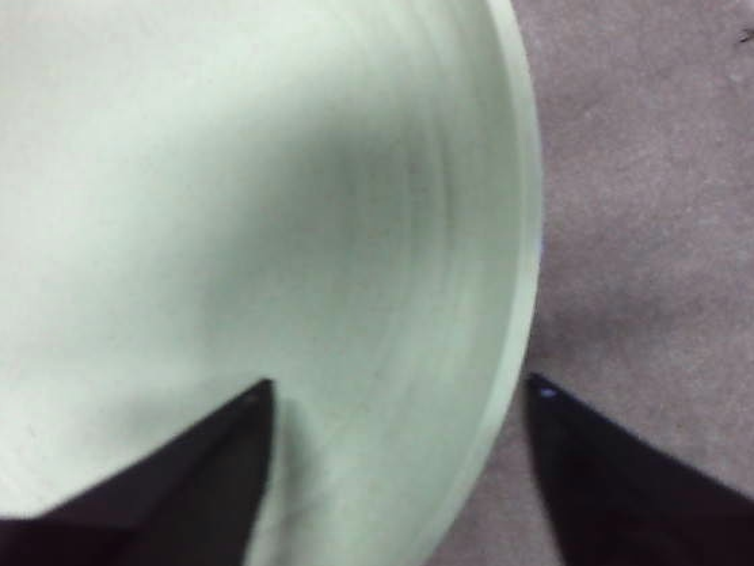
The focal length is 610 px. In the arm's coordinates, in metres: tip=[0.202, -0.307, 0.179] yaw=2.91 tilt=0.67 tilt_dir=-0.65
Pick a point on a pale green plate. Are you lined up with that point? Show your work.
Pale green plate: pixel (248, 163)
Where the gripper would land if lowered vertically: (404, 420)
Gap right in the picture ≈ -0.040 m
Gap up in the picture ≈ 0.053 m
Picture right, in the arm's axes = (cos(yaw), sin(yaw)) = (cos(2.91), sin(2.91)) = (-0.973, 0.230)
Picture up, in the arm's axes = (-sin(yaw), cos(yaw)) = (-0.230, -0.973)
Move = gap right · picture right + gap up · picture up = -0.040 · (-0.973, 0.230) + 0.053 · (-0.230, -0.973) = (0.027, -0.061) m
Target = tip + move = (0.202, -0.307) + (0.027, -0.061) = (0.229, -0.368) m
Distance to move = √(0.027² + (-0.061)²) = 0.067 m
Lined up (within 0.02 m)? 0.067 ≥ 0.02, so no
